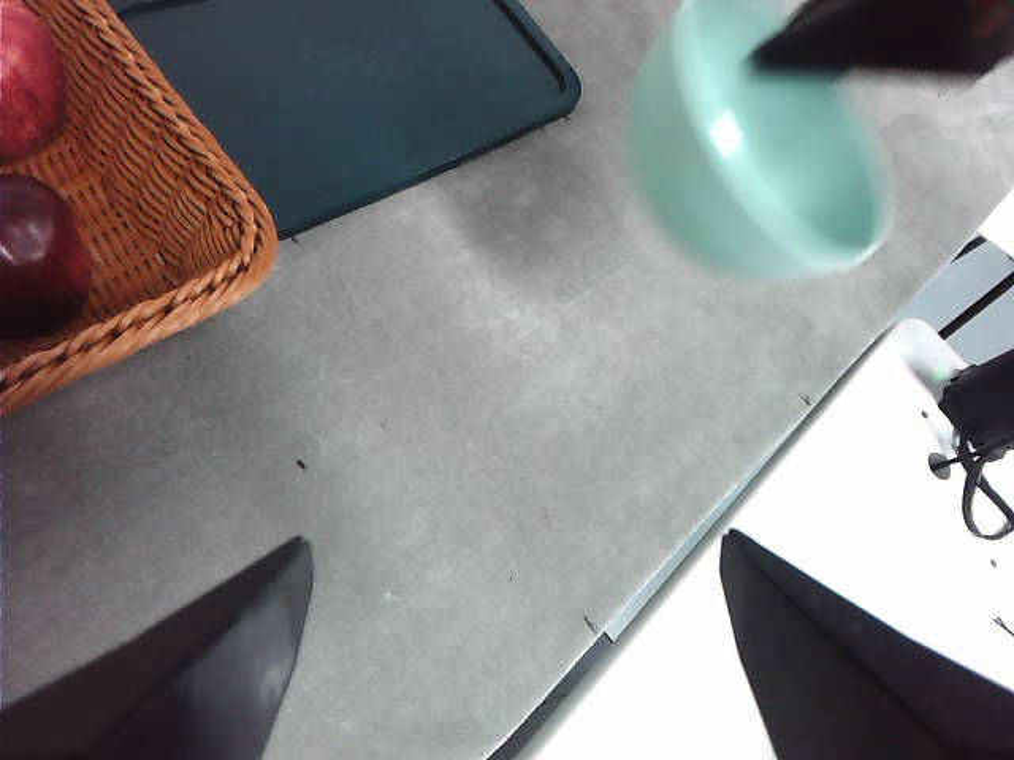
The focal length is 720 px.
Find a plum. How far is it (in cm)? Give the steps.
Pixel: (40, 254)
Endpoints: (46, 184), (46, 333)
Span in the image = 333 − 184 = 149 px
True span ≈ 5.9 cm
Distance = focal length × true span / span in the image = 720 × 5.9 / 149 = 28.5 cm
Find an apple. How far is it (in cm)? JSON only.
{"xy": [24, 79], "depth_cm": 28.5}
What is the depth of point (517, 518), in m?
0.366
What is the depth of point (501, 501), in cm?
36.7
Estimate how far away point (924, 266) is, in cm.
58.0
